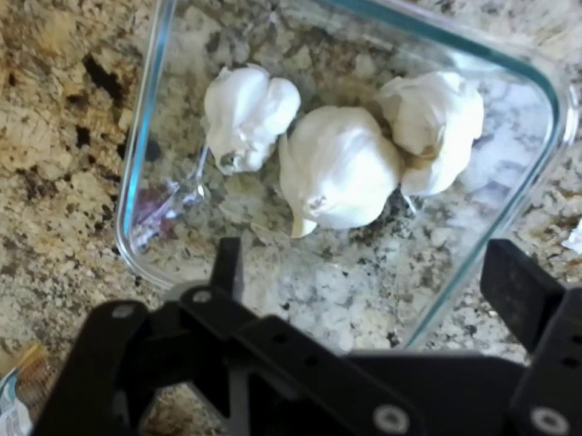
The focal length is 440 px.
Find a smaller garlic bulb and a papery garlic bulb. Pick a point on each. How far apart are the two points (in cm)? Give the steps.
Smaller garlic bulb: pixel (248, 118), depth ≈ 21.8 cm
Papery garlic bulb: pixel (436, 129), depth ≈ 18.7 cm
Offset in the image plane ≈ 8.2 cm
Depth offset = 21.8 - 18.7 = 3.1 cm
Distance = sqrt(offset in the image plane^2 + depth offset^2) = sqrt(8.2^2 + 3.1^2) = 8.8 cm
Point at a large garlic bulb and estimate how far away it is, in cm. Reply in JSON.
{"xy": [339, 166], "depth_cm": 19.8}
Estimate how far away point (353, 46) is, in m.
0.218
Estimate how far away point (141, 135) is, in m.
0.201
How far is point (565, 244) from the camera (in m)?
0.240
